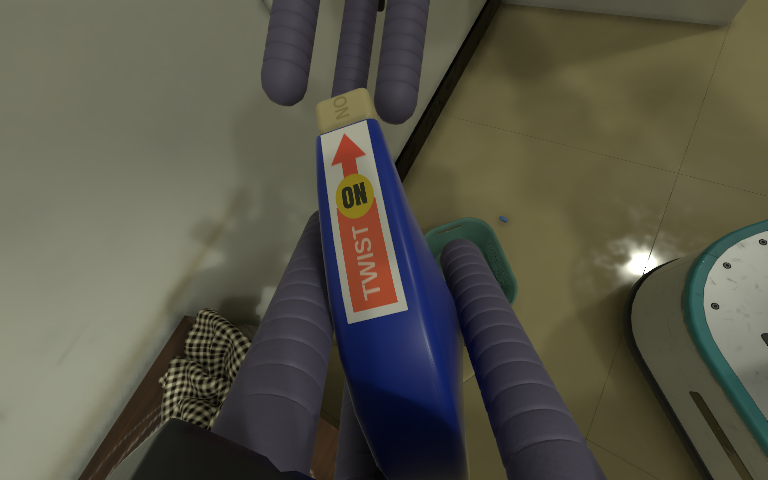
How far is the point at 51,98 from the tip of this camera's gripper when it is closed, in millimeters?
298

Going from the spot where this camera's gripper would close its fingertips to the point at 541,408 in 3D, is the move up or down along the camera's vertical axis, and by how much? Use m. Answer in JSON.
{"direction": "down", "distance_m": 0.023}

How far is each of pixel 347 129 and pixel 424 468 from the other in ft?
0.279

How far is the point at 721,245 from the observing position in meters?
0.418

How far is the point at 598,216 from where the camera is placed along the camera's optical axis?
714 millimetres

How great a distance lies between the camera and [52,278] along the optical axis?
284 mm

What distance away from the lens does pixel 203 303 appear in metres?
0.444

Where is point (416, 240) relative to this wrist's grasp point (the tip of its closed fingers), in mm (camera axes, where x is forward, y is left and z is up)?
(-62, -7, 11)

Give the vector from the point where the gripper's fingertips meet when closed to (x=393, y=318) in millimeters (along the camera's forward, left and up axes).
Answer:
(-73, -1, -6)

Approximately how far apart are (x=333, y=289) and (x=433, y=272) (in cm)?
3.0

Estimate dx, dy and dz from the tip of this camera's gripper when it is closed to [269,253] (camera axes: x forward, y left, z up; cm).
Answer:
(38.3, 19.0, -1.1)

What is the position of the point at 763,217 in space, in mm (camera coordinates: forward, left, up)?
(636, -763, 45)

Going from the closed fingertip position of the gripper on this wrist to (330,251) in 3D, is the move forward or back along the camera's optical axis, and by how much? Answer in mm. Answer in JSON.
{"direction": "back", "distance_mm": 66}

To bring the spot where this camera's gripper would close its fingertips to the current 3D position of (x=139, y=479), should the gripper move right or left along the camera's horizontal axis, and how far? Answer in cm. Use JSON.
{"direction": "left", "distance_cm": 2.6}

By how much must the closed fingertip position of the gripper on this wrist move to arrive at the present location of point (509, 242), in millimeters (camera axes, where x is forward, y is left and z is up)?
(602, -293, 5)

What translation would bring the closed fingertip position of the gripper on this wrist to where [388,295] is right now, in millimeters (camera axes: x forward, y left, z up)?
(-72, 0, -1)

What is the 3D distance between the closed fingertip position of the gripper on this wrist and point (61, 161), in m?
0.300

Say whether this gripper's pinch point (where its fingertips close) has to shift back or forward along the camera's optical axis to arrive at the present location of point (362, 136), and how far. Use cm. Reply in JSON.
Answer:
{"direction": "back", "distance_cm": 5.6}

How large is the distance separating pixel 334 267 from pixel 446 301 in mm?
35

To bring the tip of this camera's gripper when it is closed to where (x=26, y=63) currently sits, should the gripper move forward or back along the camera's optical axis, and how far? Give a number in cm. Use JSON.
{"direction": "forward", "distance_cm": 8.4}
